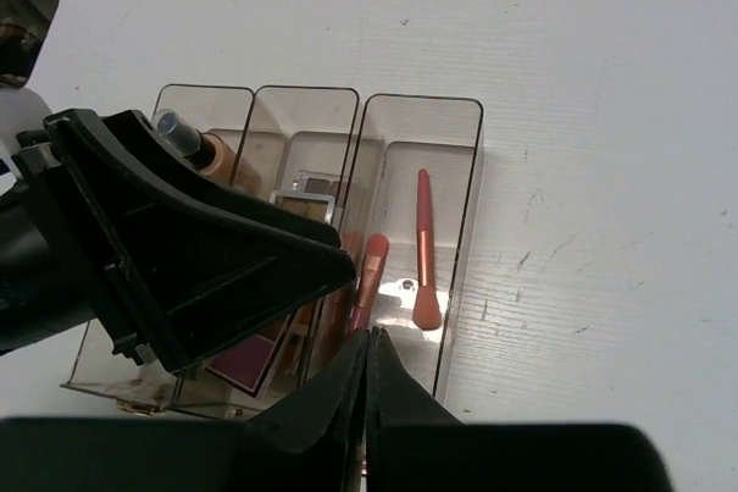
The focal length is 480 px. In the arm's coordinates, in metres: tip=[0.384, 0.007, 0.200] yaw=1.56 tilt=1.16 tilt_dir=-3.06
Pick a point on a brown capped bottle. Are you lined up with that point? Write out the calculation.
Brown capped bottle: pixel (197, 145)
Where the gripper would land, going straight down: (436, 382)
Error right in the image ≈ -0.150 m
Error up in the image ≈ 0.150 m
Image right, in the arm's axes = (cos(yaw), sin(yaw)) = (cos(1.56), sin(1.56)) = (0.011, 1.000)
Image up, in the arm's axes = (-sin(yaw), cos(yaw)) = (-1.000, 0.011)
Move = error right × image right + error up × image up = -0.150 × (0.011, 1.000) + 0.150 × (-1.000, 0.011) = (-0.152, -0.148) m
New position = tip + move = (0.384, 0.007) + (-0.152, -0.148) = (0.232, -0.141) m
Length of the move = √((-0.152)² + (-0.148)²) = 0.212 m
Lined up (within 0.02 m)? 0.212 ≥ 0.02, so no
